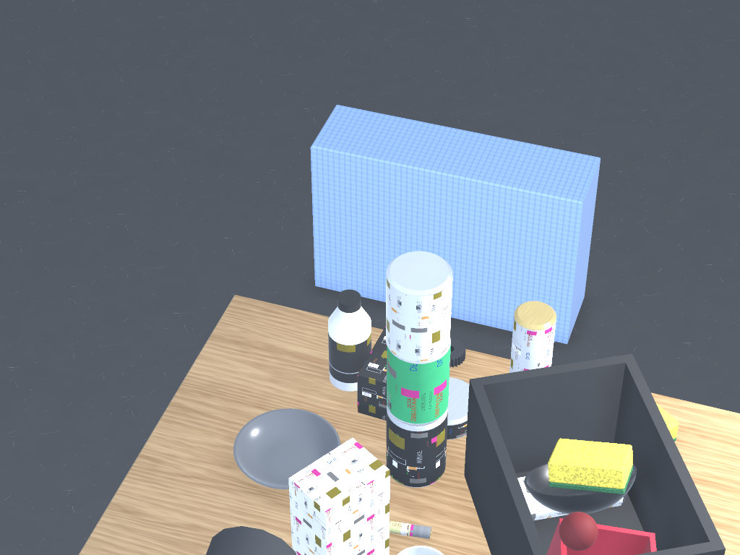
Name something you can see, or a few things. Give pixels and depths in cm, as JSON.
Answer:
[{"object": "can", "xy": [532, 336], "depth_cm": 201.9}, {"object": "bottle", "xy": [348, 340], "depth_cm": 205.1}]

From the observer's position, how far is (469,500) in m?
1.97

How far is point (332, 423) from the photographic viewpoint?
6.791 feet

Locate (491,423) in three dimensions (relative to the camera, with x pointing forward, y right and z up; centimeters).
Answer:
(183.9, 13.8, -16.6)

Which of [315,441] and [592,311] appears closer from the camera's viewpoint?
[315,441]

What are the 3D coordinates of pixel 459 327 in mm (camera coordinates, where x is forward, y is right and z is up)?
(3576, 199, -111)

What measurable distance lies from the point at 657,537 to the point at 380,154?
64.21 inches

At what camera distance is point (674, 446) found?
1811 mm

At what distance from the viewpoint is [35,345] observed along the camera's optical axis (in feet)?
11.61

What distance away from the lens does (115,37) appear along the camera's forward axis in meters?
4.44

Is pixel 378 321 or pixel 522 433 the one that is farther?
pixel 378 321

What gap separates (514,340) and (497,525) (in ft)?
0.93

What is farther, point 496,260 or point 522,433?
point 496,260

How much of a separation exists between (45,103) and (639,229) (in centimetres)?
157.1

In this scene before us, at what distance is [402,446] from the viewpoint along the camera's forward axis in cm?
194.2

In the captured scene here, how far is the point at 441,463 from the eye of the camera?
1980 millimetres

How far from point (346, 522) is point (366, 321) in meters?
0.34

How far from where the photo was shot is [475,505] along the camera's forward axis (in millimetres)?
1964
